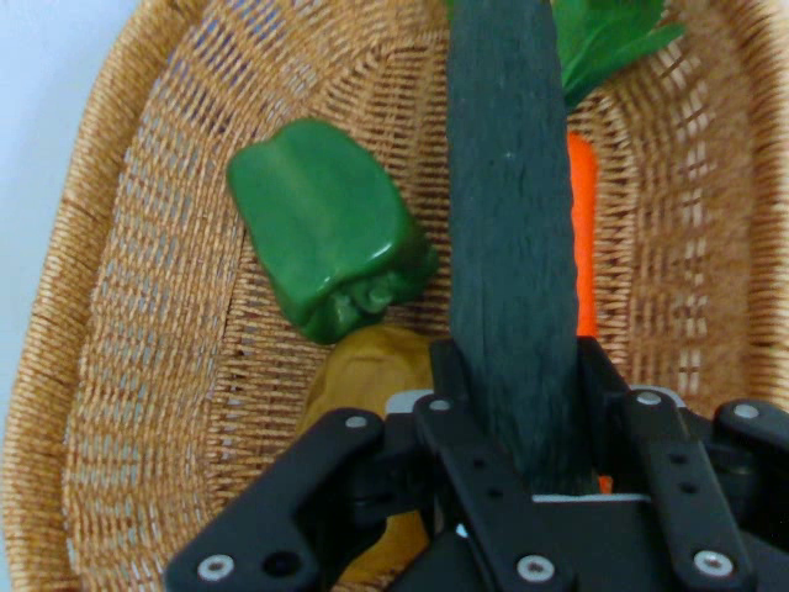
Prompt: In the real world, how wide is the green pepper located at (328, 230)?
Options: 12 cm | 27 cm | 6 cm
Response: 6 cm

